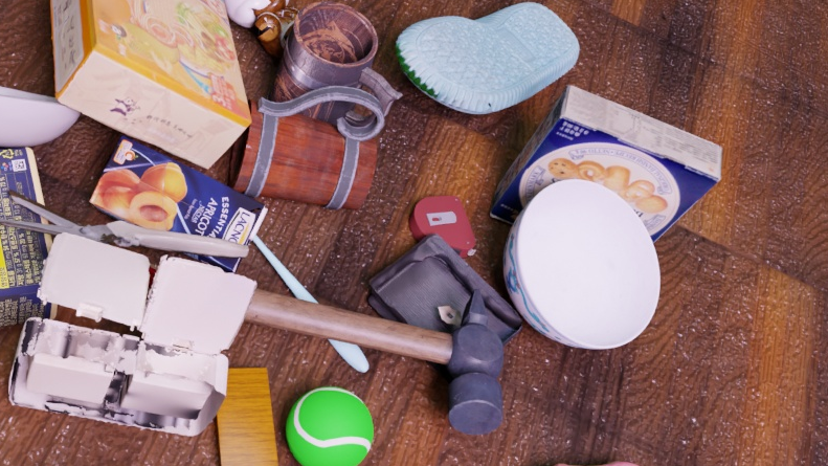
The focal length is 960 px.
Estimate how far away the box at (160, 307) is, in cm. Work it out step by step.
Edges: (23, 326), (228, 370)
Real span ≈ 14.1 cm
Span in the image = √((228 - 23)² + (370 - 326)²) = 210 px
Distance from the camera = focal length × real span / span in the image = 960 × 14.1 / 210 = 64.5 cm
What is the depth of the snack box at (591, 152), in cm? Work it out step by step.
Edges: (526, 143), (691, 208)
Real span ≈ 15.5 cm
Span in the image = √((691 - 526)² + (208 - 143)²) = 177 px
Distance from the camera = focal length × real span / span in the image = 960 × 15.5 / 177 = 84.1 cm
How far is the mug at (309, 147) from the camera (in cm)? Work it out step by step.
Edges: (242, 151), (376, 151)
Real span ≈ 11.2 cm
Span in the image = 376 - 242 = 134 px
Distance from the camera = focal length × real span / span in the image = 960 × 11.2 / 134 = 80.2 cm
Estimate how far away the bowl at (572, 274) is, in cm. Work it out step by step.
Edges: (579, 178), (579, 348)
Real span ≈ 14.5 cm
Span in the image = 348 - 178 = 170 px
Distance from the camera = focal length × real span / span in the image = 960 × 14.5 / 170 = 81.9 cm
